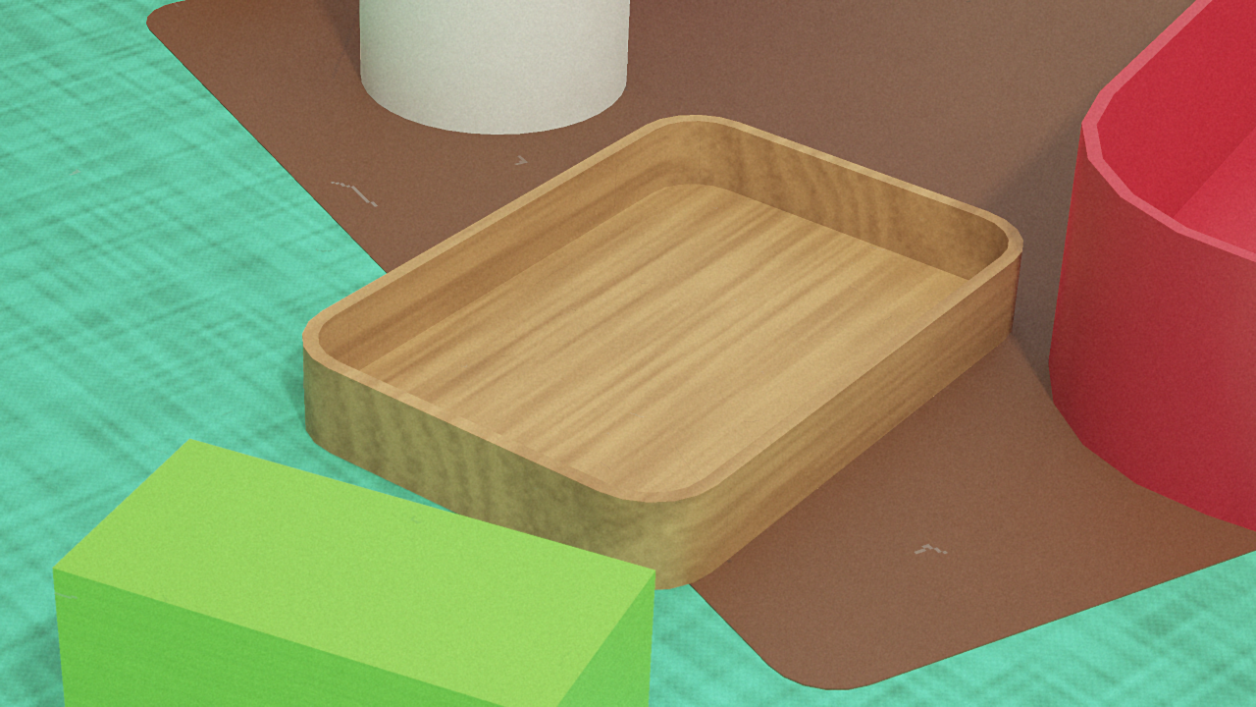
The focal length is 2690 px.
How far back from the lens is the tray @ column 661, row 343? Roughly is fine. 504 mm
How far is the surface at column 754, row 292 from where the picture was taken? Roughly is fine. 522 mm
Which has the larger distance to the camera, the surface at column 862, row 630 or the surface at column 858, row 250? The surface at column 858, row 250
How much is the distance from the tray @ column 661, row 343 to the surface at column 754, row 292? Roughly is fine. 27 mm
In this picture, how far from the camera is the surface at column 969, row 211? Roughly is fine. 522 mm
